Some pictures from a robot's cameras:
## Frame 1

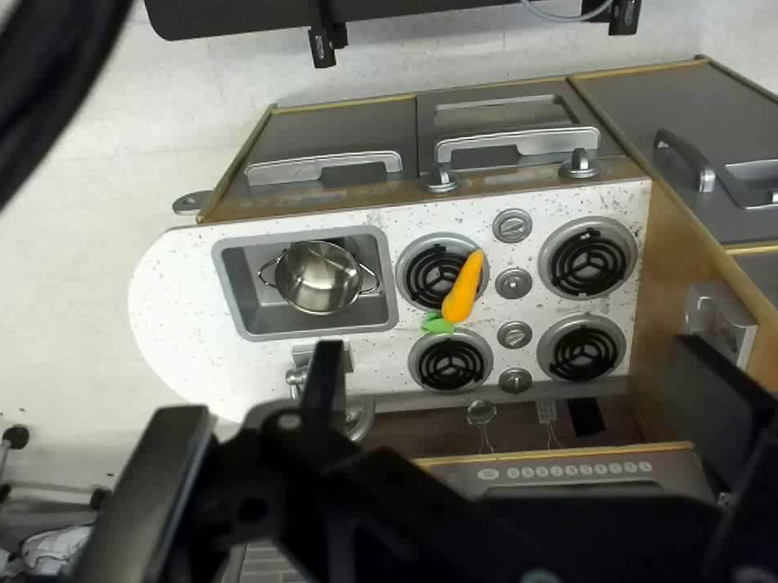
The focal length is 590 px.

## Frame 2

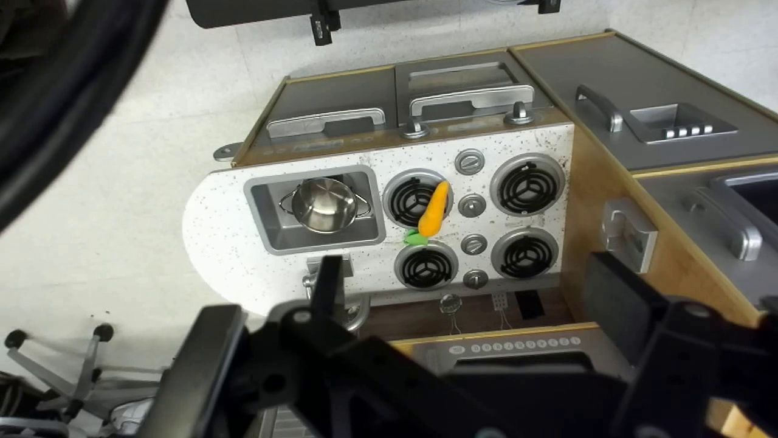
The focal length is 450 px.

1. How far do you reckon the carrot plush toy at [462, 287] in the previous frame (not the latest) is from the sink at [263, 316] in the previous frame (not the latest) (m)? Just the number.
0.323
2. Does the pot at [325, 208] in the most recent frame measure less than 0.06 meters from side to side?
no
